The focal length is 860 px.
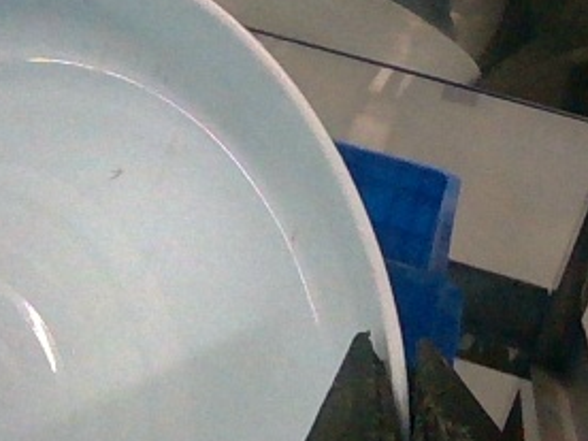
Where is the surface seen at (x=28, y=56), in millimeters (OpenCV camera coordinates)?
(-46, -28, 147)

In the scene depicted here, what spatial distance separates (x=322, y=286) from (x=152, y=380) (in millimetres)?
30

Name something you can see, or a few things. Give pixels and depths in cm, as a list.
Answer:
- blue tray (401,205): 97.6 cm

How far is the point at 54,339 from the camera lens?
0.432 feet

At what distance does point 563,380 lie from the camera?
910 millimetres

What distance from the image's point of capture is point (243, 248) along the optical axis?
0.404 feet

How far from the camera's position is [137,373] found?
4.95 inches

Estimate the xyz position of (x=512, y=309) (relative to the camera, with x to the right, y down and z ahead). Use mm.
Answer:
(249, 101, 976)

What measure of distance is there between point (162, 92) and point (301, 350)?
0.05 metres

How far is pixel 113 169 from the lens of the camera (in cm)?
13.6

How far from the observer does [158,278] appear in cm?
12.9

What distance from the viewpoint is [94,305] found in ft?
0.43

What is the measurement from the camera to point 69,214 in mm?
138

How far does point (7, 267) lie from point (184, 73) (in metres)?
0.04
